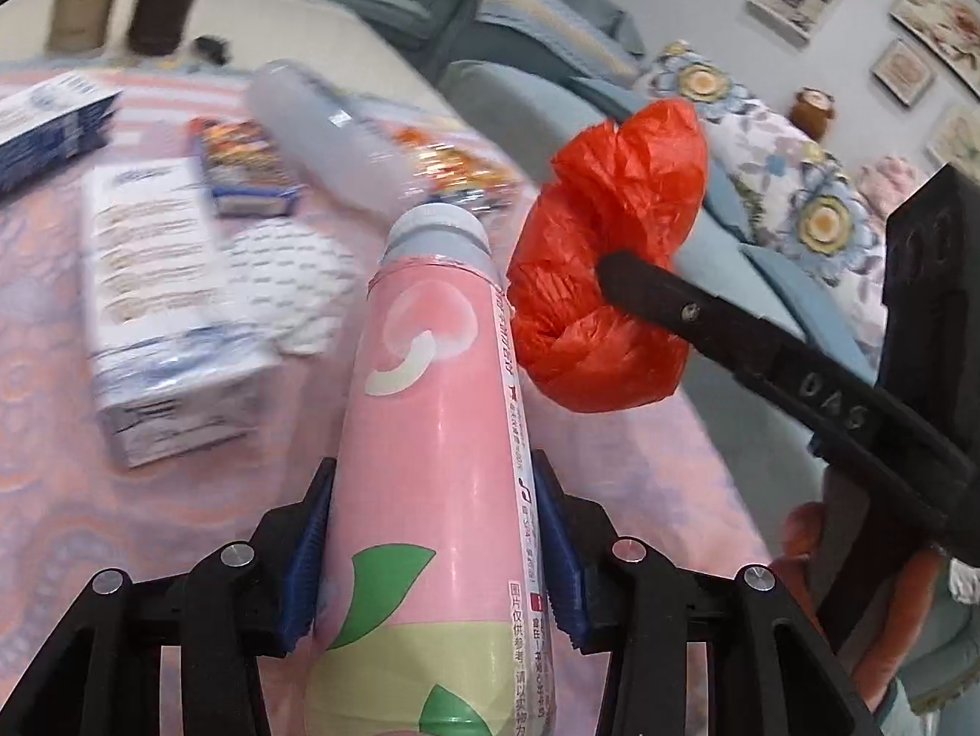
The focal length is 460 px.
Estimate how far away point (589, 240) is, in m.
0.144
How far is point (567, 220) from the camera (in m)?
0.147
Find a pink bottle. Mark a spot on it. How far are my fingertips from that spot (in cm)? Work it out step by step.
Where the fingertips would meet: at (435, 472), depth ~ 13.1 cm
Pink bottle: at (429, 683), depth ~ 6.0 cm
Ahead = object depth - fingertip depth = 6.0 - 13.1 = -7.1 cm
Right of the fingertips ~ -0.1 cm
Down from the fingertips ~ 1.9 cm
Straight-line distance = sqrt(ahead**2 + right**2 + down**2) = sqrt((-7.1)**2 + (-0.1)**2 + 1.9**2) = 7.4 cm
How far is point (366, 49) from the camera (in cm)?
59.6
